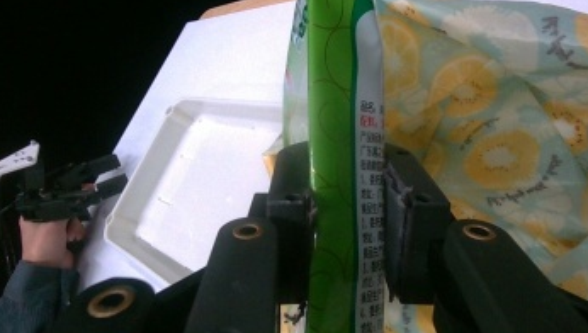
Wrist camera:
<question>Can you see the green packet?</question>
<answer>yes</answer>
<question>So how far is the spot at [131, 29] from the spot at [187, 264] in cm?</question>
<answer>90.2 centimeters</answer>
<question>What's the length of the vector from the spot at [116, 26] to the spot at [571, 184] in cm?</question>
<answer>113.0 centimeters</answer>
